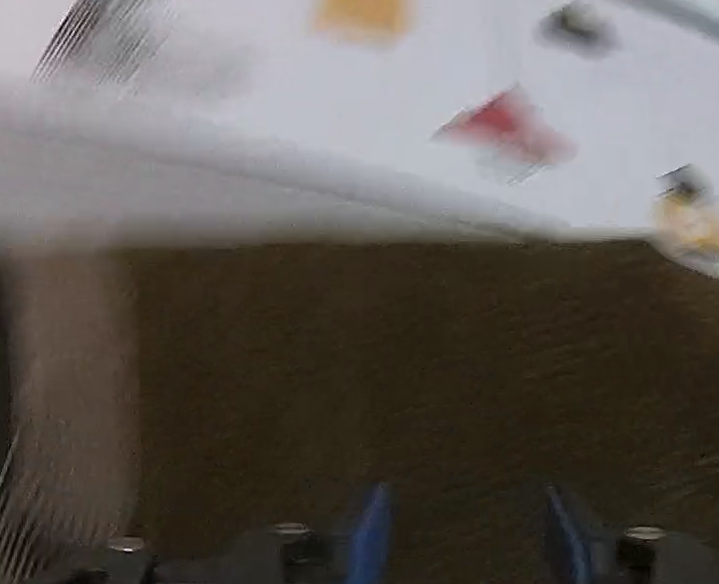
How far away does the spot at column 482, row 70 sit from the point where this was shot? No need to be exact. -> ~456 mm
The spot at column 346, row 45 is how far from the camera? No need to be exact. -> ~432 mm
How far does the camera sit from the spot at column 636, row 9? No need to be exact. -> ~580 mm
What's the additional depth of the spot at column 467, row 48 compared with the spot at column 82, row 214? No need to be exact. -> ~148 mm
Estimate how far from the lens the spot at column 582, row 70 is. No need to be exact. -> ~492 mm
